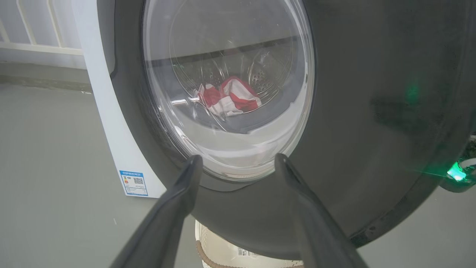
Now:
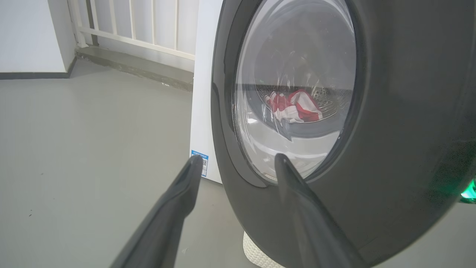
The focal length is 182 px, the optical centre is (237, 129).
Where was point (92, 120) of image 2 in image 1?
out of view
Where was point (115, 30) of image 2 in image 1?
[5, 37]
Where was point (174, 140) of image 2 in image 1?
[105, 159]
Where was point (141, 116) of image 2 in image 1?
[58, 138]
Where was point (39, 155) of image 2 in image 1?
out of view
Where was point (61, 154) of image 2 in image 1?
out of view
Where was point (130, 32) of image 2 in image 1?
[27, 36]
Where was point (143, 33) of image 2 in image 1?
[44, 35]
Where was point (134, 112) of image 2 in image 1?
[48, 135]
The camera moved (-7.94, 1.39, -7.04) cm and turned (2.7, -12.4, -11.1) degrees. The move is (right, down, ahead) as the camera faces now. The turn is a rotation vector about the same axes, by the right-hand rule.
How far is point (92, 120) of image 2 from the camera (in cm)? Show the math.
In image 1: out of view, so can't triangulate
Estimated depth ≈ 90.8 cm
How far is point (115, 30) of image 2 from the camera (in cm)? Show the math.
In image 1: (5, 37)
Lens distortion: too large to triangulate
Estimated depth ≈ 120.7 cm
